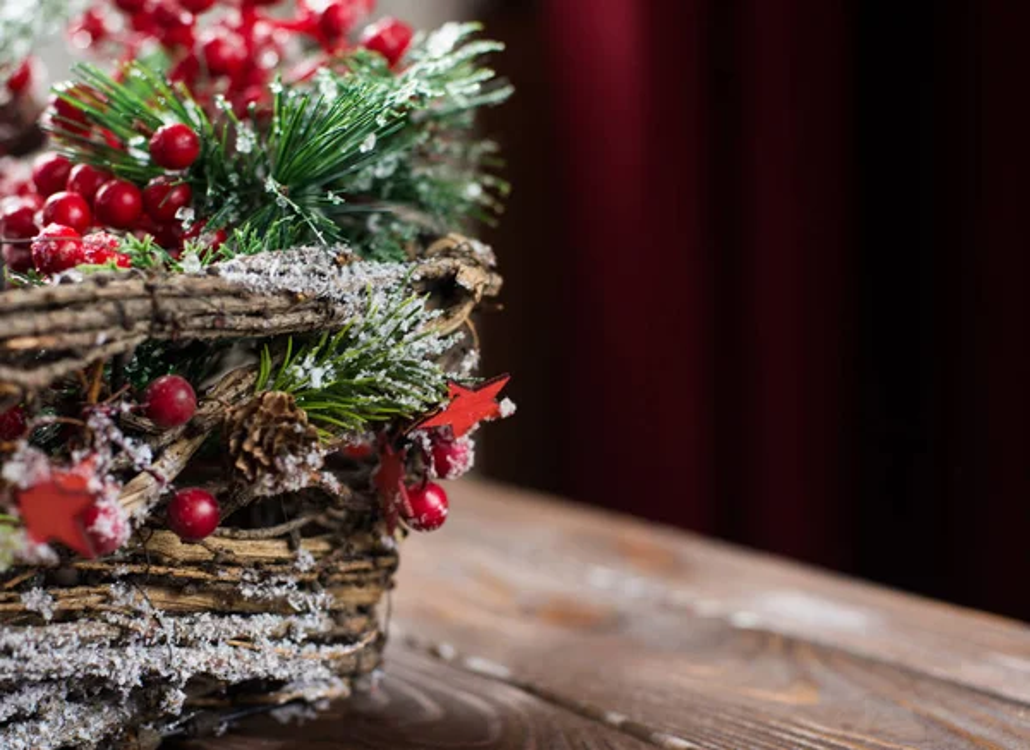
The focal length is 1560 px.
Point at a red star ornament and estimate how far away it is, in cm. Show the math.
Position in the image: (467, 407)
Endpoints: (418, 428), (510, 378)
Span in the image = sqrt((510 - 418)^2 + (428 - 378)^2) = 105 px
Actual span: about 2.7 cm
Distance from the camera = focal length * actual span / span in the image = 1560 * 2.7 / 105 = 40.1 cm
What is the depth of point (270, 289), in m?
0.364
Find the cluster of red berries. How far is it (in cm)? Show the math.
Position in the image: (431, 493)
Endpoints: (416, 531), (455, 440)
Span in the image = sqrt((455 - 416)^2 + (531 - 440)^2) = 99 px
Actual span: about 2.6 cm
Distance from the camera = focal length * actual span / span in the image = 1560 * 2.6 / 99 = 41.0 cm
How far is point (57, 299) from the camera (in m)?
0.338
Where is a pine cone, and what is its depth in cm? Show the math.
Position in the image: (273, 443)
Endpoints: (248, 402), (302, 488)
Span in the image = sqrt((302 - 248)^2 + (488 - 402)^2) = 102 px
Actual span: about 2.4 cm
Distance from the camera = focal length * actual span / span in the image = 1560 * 2.4 / 102 = 36.7 cm
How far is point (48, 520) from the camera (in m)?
0.336
